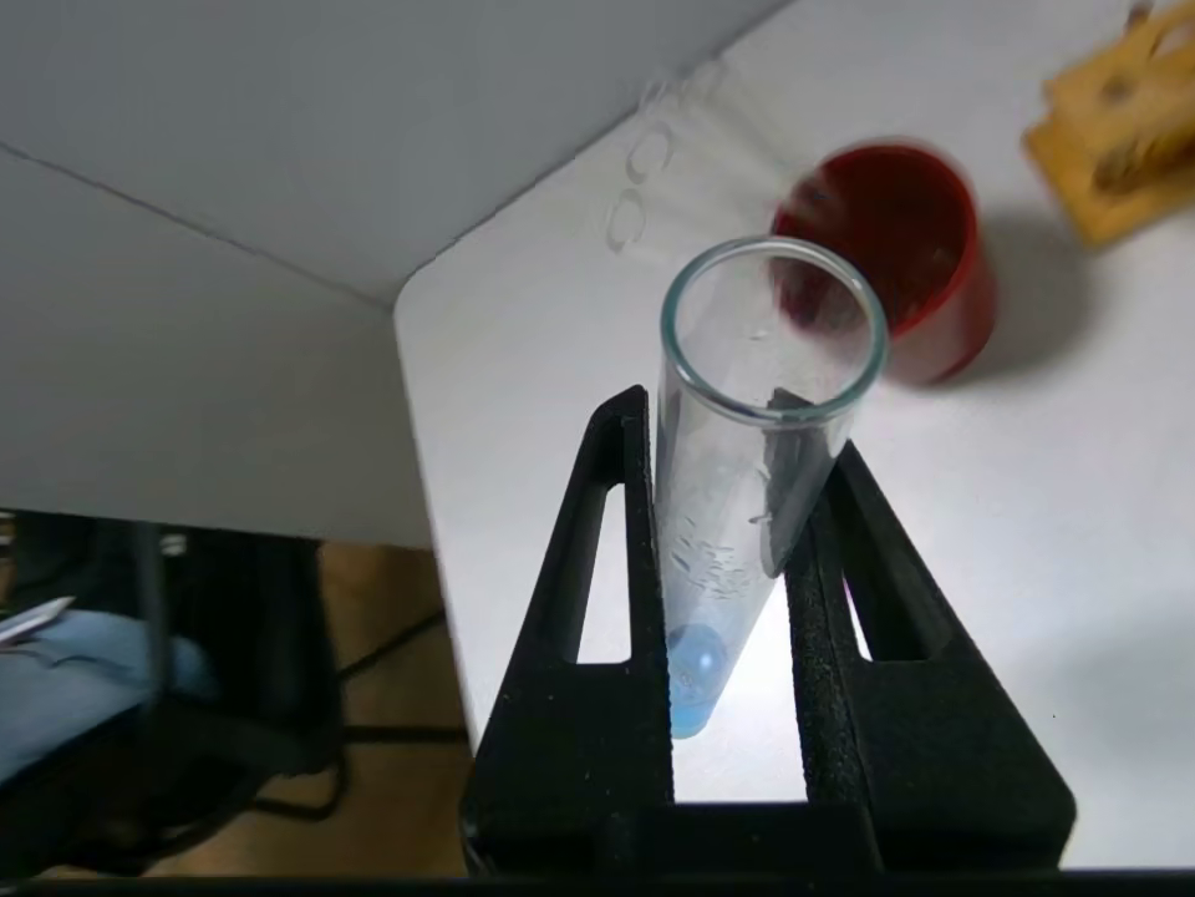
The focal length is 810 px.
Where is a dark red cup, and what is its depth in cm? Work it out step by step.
Position in the image: (884, 207)
Edges: (826, 159), (988, 339)
Size in the image = √((988 − 826)² + (339 − 159)²) = 242 px
Real size ≈ 10.2 cm
Depth = focal length × real size ÷ size in the image = 810 × 10.2 ÷ 242 = 34.1 cm
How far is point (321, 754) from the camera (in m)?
1.045
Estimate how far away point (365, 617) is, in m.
1.778
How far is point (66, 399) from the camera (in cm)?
60.9
